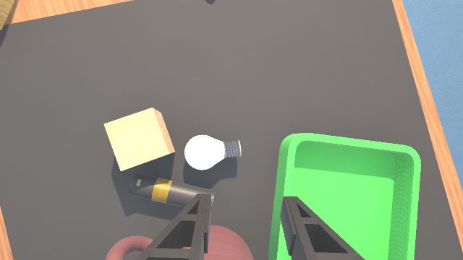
Query: Q: in the gripper's frame, how should the end effector translate to align with the cube at (x=139, y=138) in centimeters? Format: JSON Positive means right and up.
Result: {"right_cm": -7.3, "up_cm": 0.0}
Query: Side of the battery with respect to the end effector: left or right? Format: JSON
Result: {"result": "left"}
Query: Give me the side offset to the tray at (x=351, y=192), measured from the fingertips. Measure in centimeters. Format: JSON Count right as positive.
Result: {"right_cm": 10.1}
Query: Is the cube at (x=139, y=138) still farther away than 3.1 cm along the line the tool tip is pointing? Format: JSON
Result: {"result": true}
Query: Does the extended centerline of the gripper come within 5 cm of pixel (x=182, y=47)? Format: JSON
Result: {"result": false}
Query: how far ahead of the gripper tips is the battery along its axis
Measure in centimeters. Format: JSON
Result: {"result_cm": 6.3}
